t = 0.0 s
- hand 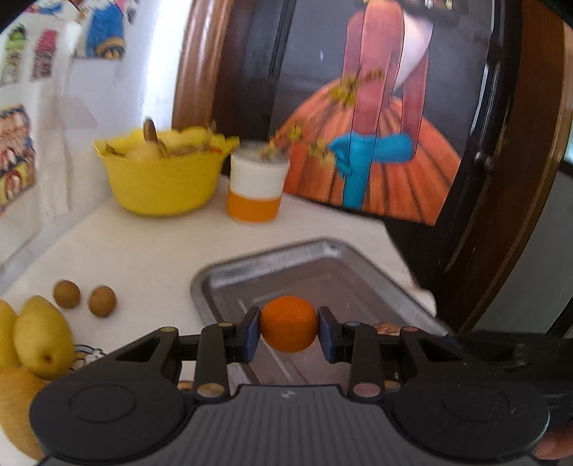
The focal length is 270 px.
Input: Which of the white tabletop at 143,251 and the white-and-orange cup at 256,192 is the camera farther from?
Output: The white-and-orange cup, it's more distant.
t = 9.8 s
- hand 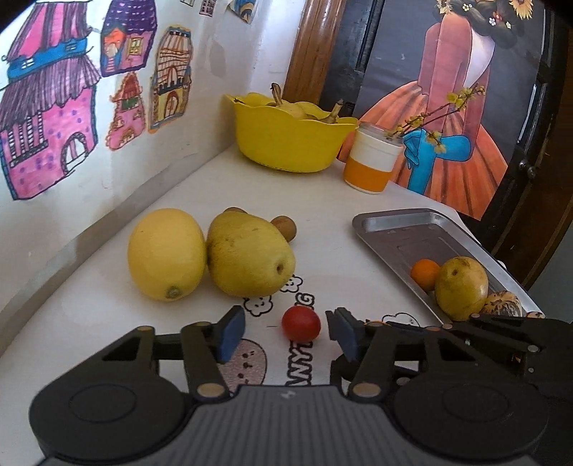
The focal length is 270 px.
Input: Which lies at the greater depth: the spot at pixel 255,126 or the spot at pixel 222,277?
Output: Probably the spot at pixel 255,126.
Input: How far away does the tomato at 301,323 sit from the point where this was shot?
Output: Looks like 6.0 in.
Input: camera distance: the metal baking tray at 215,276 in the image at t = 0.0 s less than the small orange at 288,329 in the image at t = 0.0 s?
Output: no
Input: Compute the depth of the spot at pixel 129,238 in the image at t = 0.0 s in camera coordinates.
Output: Maybe 11.3 in.
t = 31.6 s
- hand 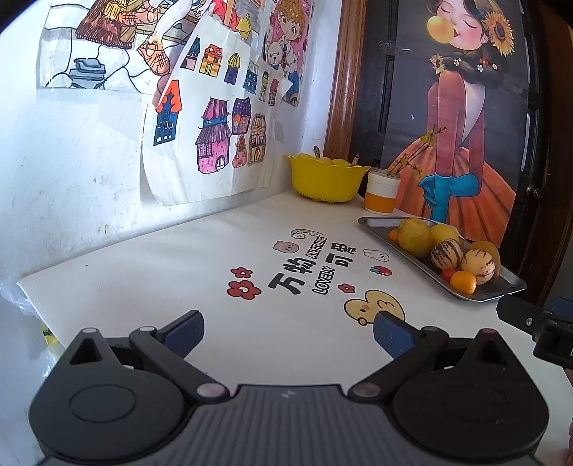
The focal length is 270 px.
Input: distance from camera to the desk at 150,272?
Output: Around 8.1 in.
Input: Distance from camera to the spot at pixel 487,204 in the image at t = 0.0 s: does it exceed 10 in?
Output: yes
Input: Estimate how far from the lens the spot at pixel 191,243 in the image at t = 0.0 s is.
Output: 12.1 in from the camera.
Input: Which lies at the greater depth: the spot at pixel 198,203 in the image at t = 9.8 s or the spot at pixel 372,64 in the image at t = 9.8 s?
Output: The spot at pixel 372,64 in the image at t = 9.8 s.
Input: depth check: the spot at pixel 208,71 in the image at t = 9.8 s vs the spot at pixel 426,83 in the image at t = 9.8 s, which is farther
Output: The spot at pixel 426,83 in the image at t = 9.8 s is the more distant one.
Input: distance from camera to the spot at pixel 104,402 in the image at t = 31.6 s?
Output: Somewhere near 1.7 in.
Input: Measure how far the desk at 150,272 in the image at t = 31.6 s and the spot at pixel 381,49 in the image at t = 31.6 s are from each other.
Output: That's roughly 40.4 in.
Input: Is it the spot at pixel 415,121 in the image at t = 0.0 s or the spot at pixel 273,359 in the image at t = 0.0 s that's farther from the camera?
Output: It would be the spot at pixel 415,121 in the image at t = 0.0 s.
